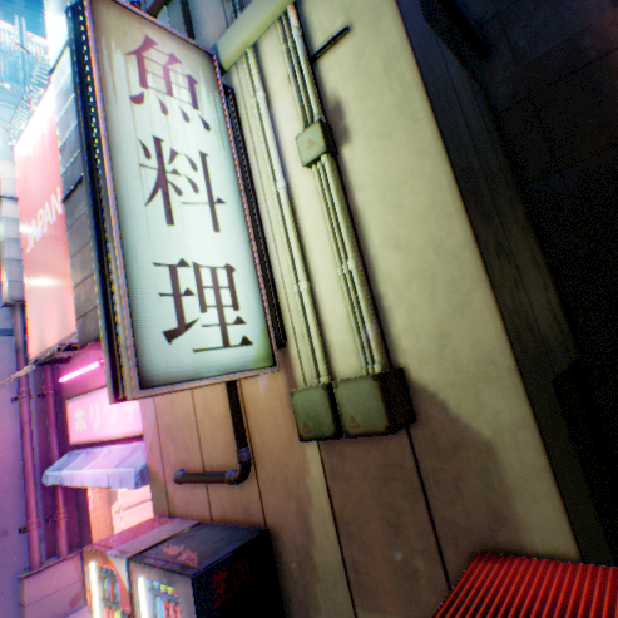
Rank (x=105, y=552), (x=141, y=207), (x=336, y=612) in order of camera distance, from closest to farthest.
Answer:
(x=141, y=207) < (x=336, y=612) < (x=105, y=552)

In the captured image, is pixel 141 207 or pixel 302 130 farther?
pixel 302 130

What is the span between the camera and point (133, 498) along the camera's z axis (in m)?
9.06

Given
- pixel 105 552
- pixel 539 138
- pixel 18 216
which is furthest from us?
pixel 18 216

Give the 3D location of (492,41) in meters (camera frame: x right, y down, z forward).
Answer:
(2.34, -3.43, 5.03)

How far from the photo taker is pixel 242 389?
437cm

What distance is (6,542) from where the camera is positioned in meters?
7.83

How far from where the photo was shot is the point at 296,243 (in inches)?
146

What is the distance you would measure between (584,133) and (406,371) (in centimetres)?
362

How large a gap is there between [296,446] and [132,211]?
100 inches

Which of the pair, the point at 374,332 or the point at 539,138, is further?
the point at 539,138

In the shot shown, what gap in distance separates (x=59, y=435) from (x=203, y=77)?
8.15 meters

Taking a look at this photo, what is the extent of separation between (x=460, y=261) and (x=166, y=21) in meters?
5.31

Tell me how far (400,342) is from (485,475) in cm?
105

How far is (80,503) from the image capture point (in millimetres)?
8761

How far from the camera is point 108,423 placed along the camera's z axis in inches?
291

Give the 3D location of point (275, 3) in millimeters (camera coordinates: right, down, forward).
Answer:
(-325, -2917, 3648)

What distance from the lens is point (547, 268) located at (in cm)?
472

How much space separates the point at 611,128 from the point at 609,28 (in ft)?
3.59

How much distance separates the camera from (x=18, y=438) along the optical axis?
8338mm

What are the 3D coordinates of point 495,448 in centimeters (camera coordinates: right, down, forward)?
(123, 91, 276)

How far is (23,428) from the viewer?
817 cm

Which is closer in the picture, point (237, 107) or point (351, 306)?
point (351, 306)
